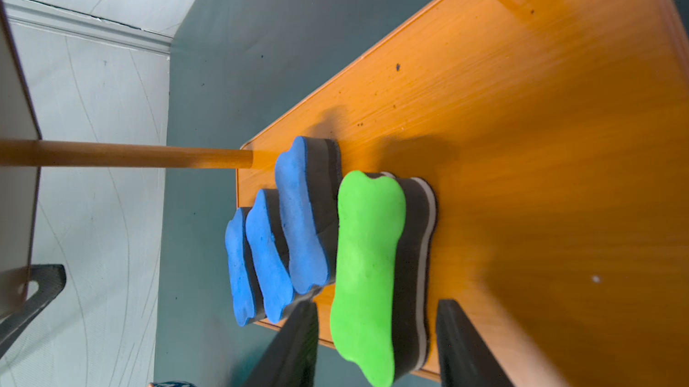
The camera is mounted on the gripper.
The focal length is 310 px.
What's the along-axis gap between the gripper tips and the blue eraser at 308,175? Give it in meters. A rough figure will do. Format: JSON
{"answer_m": 0.07}
